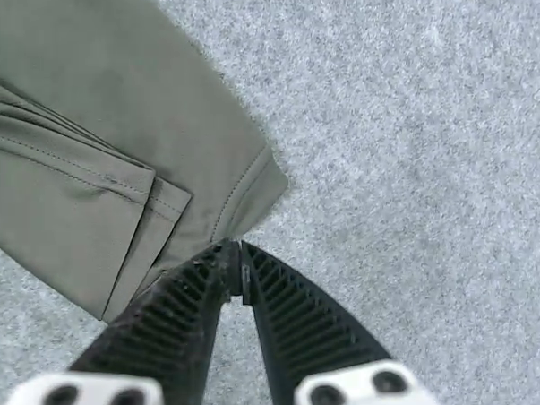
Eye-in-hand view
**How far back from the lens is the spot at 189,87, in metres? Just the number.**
0.225

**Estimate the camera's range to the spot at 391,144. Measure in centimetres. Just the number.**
26.8

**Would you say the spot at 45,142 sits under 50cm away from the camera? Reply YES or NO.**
YES

